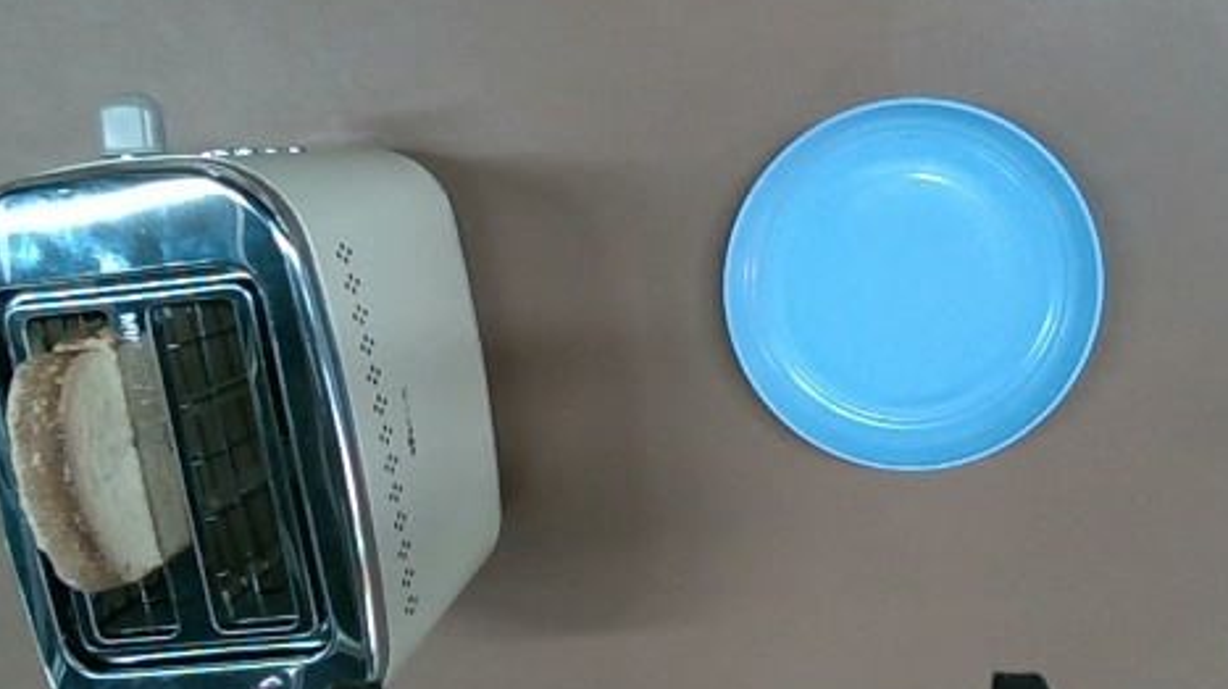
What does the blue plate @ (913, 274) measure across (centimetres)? 19.9 cm
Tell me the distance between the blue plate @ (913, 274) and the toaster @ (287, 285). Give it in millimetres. 310 mm
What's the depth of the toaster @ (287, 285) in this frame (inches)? 15.5 in
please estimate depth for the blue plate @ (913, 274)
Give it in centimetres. 55.2 cm
